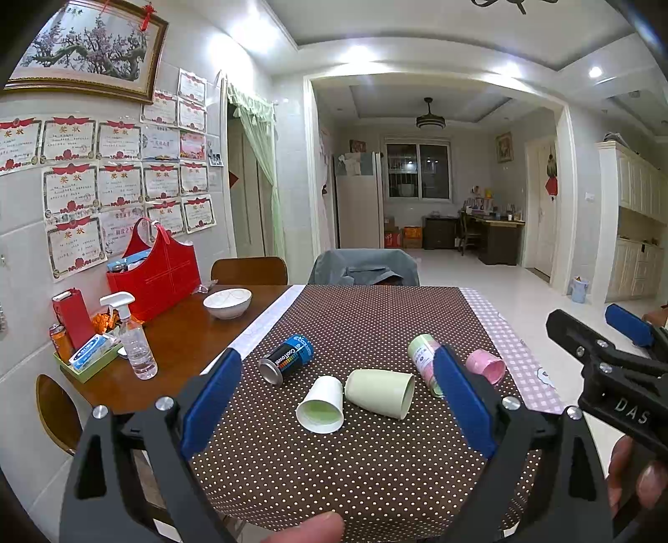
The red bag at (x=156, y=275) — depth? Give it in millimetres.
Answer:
810 millimetres
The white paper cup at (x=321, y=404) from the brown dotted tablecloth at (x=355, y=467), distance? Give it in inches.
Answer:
4.8 inches
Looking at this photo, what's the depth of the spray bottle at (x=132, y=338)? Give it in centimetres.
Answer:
45.2 centimetres
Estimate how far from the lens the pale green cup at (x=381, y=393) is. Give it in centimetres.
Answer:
37.1 centimetres
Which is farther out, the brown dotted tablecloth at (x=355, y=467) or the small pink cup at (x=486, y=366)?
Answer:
The small pink cup
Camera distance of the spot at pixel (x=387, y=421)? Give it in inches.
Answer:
15.0 inches
